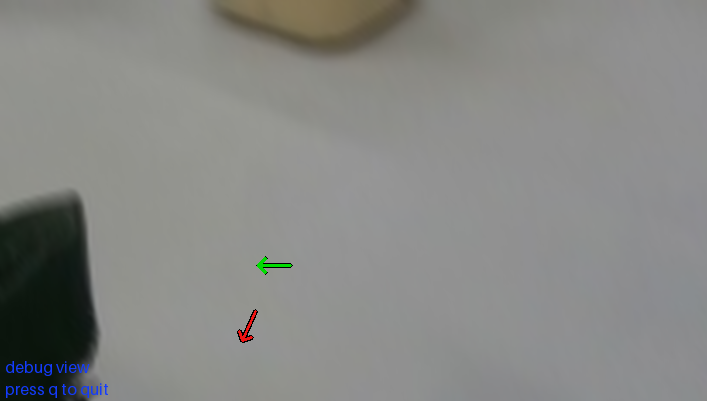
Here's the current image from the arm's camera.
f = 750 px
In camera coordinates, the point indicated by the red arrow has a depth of 19 cm.
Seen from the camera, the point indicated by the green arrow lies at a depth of 21 cm.
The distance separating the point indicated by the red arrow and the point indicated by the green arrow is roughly 3 cm.
